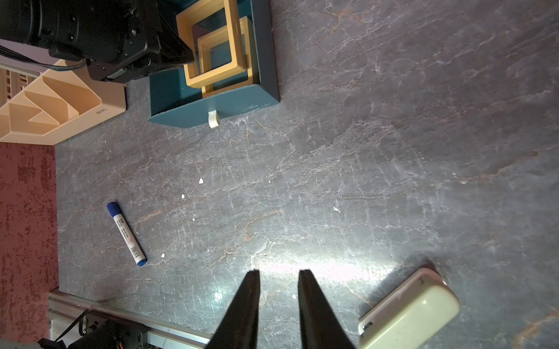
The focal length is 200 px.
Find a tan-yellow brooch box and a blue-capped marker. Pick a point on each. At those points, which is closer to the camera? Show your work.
Tan-yellow brooch box: pixel (217, 77), depth ≈ 26.2 cm
Blue-capped marker: pixel (127, 234), depth ≈ 38.7 cm
Depths: 26.2 < 38.7
Answer: tan-yellow brooch box
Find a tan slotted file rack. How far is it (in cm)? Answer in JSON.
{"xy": [54, 102], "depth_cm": 42.0}
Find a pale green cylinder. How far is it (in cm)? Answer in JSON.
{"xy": [408, 311], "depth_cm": 18.1}
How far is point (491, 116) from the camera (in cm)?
18.9
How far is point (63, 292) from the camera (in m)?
0.509
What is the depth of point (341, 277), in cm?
24.1
